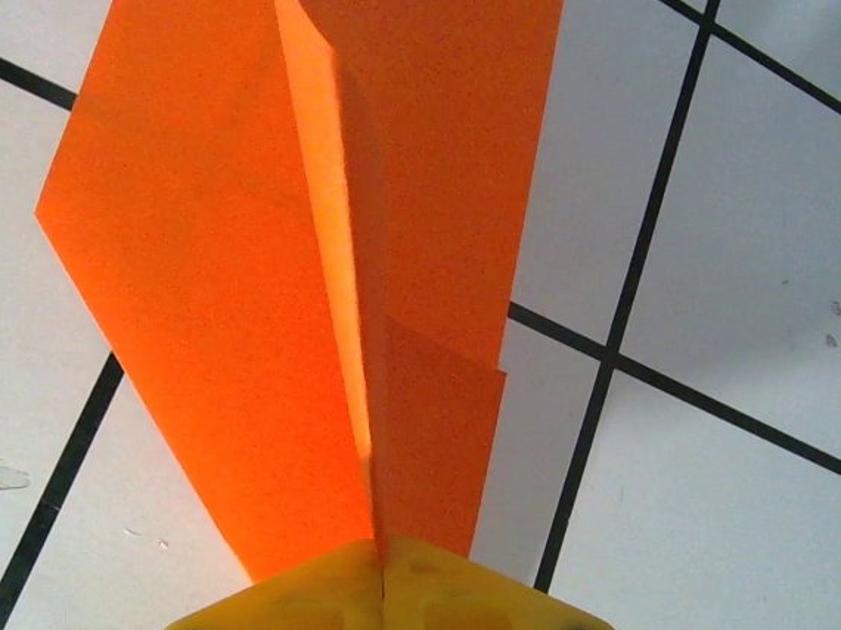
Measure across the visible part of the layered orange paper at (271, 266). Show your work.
Physical size ≈ 9.6 cm
Edge pixels: (46, 232), (506, 302)
Apparent size = √((506 − 46)² + (302 − 232)²) = 465 px
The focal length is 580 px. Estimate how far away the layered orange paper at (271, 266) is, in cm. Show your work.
Depth = focal length × physical size / apparent size = 580 × 9.6 / 465 = 12.0 cm
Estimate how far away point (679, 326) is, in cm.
14.5
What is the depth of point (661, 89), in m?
0.15
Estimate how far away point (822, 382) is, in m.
0.15
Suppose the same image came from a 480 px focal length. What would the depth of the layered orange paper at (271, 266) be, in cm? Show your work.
Depth = focal length × physical size / apparent size = 480 × 9.6 / 465 = 9.9 cm
